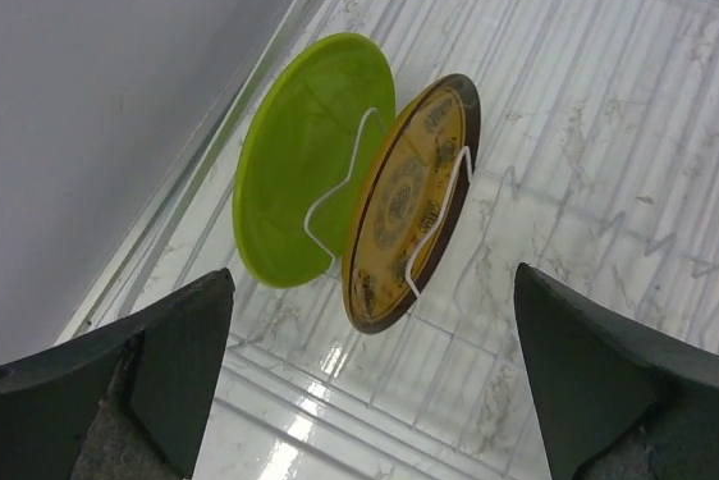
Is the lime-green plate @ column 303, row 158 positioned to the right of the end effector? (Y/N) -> N
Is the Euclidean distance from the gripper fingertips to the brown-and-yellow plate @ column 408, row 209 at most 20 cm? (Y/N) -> Y
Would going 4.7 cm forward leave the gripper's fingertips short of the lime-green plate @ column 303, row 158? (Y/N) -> Y
